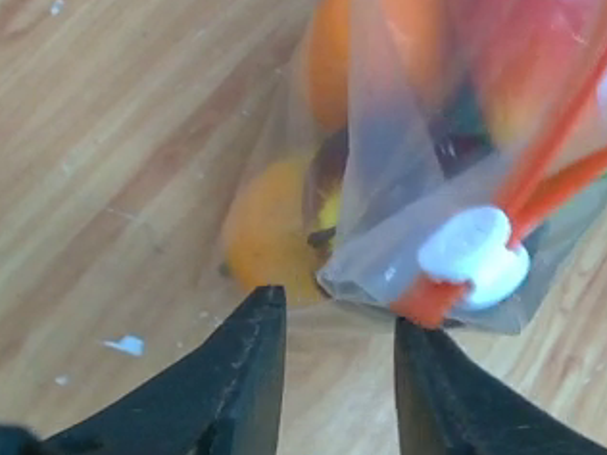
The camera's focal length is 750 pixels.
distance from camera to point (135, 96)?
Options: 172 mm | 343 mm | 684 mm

343 mm

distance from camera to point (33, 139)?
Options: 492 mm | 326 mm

326 mm

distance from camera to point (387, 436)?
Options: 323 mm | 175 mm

323 mm

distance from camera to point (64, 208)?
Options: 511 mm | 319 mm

319 mm

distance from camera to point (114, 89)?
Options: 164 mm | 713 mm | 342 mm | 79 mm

342 mm

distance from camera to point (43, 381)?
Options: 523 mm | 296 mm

296 mm

